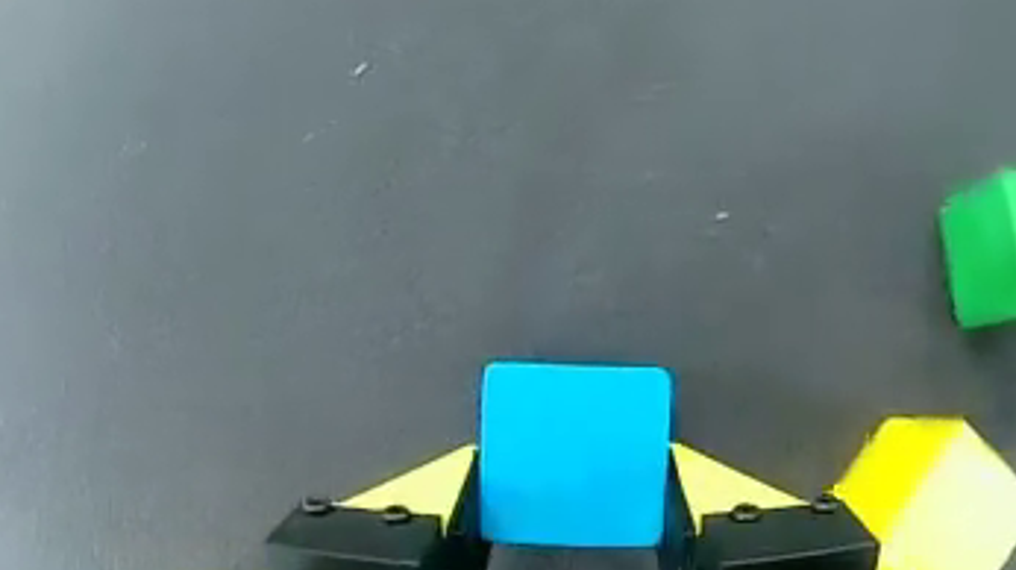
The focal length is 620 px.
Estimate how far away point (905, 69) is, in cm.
14.6
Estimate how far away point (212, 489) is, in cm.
11.6
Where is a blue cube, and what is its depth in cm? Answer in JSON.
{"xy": [577, 453], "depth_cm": 8.9}
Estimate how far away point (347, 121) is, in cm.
14.0
